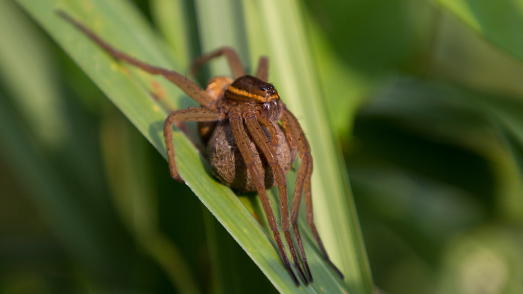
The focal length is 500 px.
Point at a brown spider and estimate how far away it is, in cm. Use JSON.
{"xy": [243, 140], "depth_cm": 5.7}
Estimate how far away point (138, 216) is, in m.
0.08
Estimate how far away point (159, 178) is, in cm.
7.6
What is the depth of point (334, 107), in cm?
7.2
